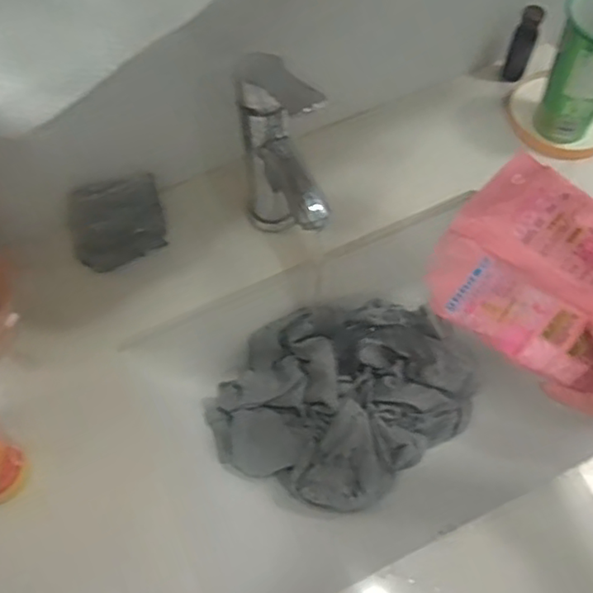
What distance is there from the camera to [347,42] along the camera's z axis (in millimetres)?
628

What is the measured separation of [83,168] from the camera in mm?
586

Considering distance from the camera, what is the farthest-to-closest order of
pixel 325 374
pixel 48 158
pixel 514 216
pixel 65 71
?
pixel 325 374 → pixel 48 158 → pixel 514 216 → pixel 65 71

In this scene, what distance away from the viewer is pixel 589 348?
41.5 centimetres

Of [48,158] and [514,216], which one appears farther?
[48,158]

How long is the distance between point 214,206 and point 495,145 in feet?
1.010

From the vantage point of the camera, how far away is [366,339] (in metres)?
0.667

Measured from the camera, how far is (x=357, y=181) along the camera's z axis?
0.653 meters

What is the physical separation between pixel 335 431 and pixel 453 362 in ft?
0.485

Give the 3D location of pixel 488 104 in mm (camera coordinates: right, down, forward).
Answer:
(213, -213, 677)

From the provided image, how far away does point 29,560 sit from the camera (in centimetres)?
48.8

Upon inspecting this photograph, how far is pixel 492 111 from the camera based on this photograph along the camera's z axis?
675mm

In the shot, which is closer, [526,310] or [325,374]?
[526,310]

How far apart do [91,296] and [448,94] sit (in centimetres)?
43.9

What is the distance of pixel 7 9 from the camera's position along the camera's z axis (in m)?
0.261

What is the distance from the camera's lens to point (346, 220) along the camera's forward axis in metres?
0.637

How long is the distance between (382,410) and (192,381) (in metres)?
0.202

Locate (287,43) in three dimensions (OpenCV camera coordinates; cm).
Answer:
(-0.9, -25.1, 60.6)

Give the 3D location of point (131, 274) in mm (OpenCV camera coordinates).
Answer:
(-161, -21, 598)

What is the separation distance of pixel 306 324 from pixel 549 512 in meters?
0.286

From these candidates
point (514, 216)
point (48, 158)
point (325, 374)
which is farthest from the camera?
point (325, 374)

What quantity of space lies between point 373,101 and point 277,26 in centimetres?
13.8

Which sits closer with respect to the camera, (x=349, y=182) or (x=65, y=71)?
(x=65, y=71)
